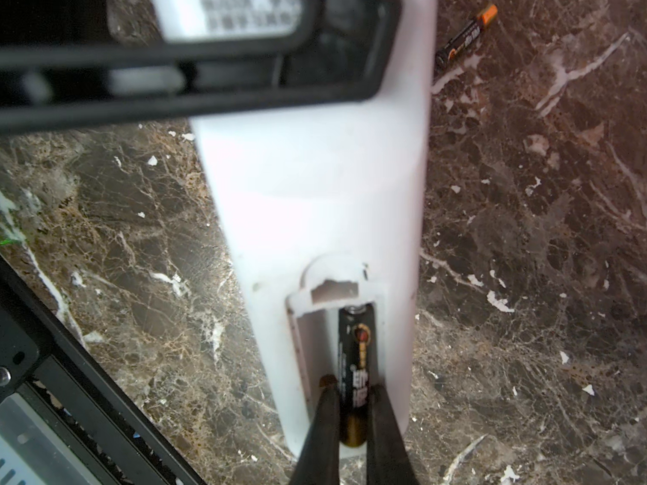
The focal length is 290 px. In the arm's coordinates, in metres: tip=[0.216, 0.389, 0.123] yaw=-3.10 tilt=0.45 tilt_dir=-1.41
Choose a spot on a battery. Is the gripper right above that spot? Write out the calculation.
Battery: at (355, 357)
Going straight down, the gripper lands at: (356, 310)
Error right in the picture ≈ 0.004 m
Error up in the picture ≈ 0.019 m (measured in the arm's xy plane; from this camera angle, the point appears below the landing spot)
Picture right, in the arm's axes = (cos(yaw), sin(yaw)) = (cos(-3.10), sin(-3.10)) = (-0.999, -0.042)
Picture up, in the arm's axes = (-sin(yaw), cos(yaw)) = (0.042, -0.999)
Move = error right × picture right + error up × picture up = 0.004 × (-0.999, -0.042) + 0.019 × (0.042, -0.999) = (-0.003, -0.019) m
Goal = tip + move = (0.216, 0.389) + (-0.003, -0.019) = (0.213, 0.370) m
Length of the move = √((-0.003)² + (-0.019)²) = 0.019 m
Lined up (within 0.02 m)? 0.019 < 0.02, so yes
